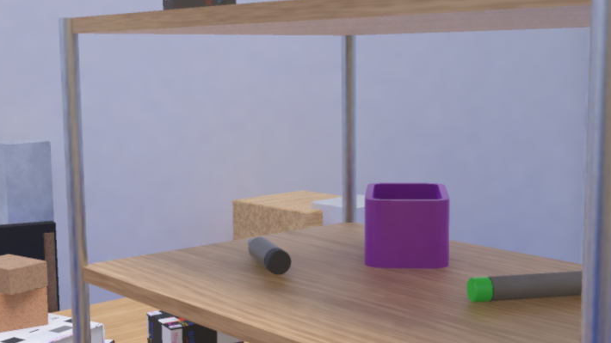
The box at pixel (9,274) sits 102 cm from the camera.
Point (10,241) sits 249 cm from the camera.
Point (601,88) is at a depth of 37 cm.
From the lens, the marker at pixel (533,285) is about 63 cm away.
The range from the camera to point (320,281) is 69 cm.
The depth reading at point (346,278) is 70 cm.
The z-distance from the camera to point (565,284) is 63 cm.
